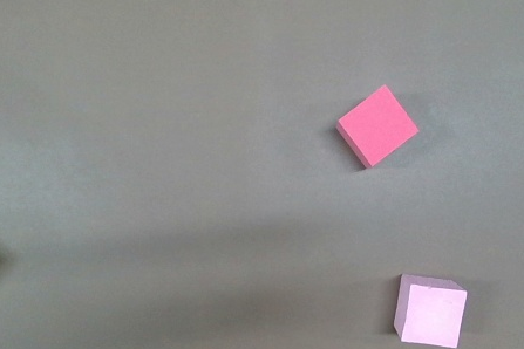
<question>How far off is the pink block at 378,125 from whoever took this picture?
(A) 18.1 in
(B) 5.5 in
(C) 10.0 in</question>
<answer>(A)</answer>
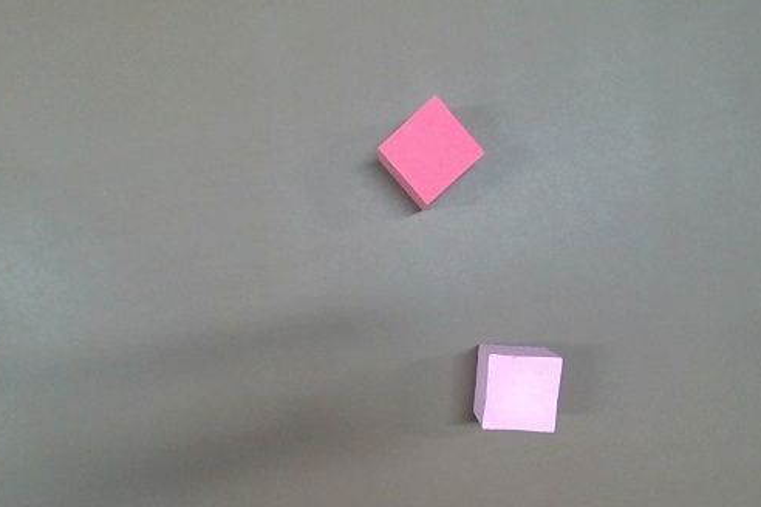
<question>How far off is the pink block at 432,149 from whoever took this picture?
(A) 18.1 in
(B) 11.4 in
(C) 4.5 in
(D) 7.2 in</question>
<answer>(A)</answer>
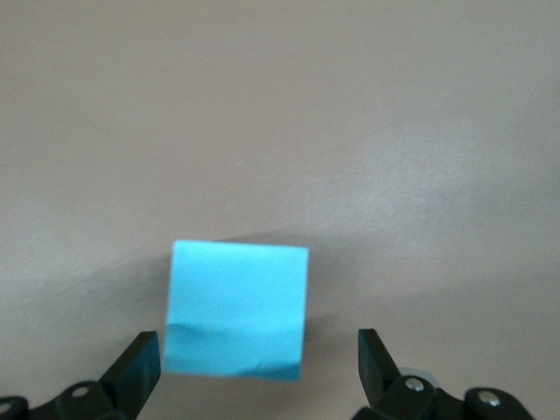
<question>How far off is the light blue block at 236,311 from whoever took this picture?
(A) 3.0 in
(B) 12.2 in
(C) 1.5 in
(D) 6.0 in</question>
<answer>(D)</answer>
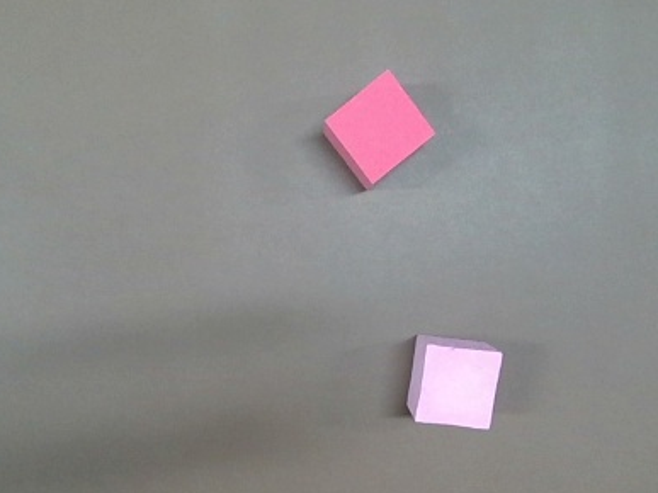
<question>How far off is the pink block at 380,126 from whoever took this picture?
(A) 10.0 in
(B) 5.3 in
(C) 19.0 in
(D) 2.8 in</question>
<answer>(C)</answer>
